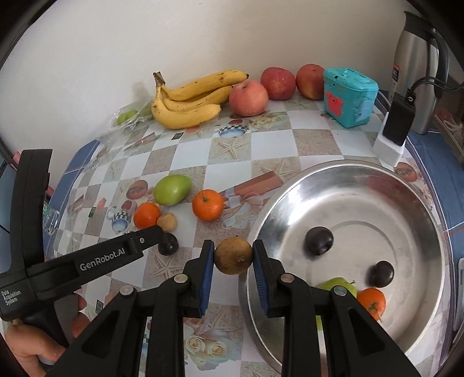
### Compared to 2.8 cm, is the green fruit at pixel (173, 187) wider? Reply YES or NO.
YES

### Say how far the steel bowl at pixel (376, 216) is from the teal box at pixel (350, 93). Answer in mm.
176 mm

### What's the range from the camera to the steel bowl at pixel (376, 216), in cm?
15.6 cm

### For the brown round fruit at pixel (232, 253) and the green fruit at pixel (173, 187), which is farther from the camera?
the green fruit

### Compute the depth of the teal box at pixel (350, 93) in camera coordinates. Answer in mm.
180 mm

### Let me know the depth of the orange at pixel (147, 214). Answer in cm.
20.6 cm

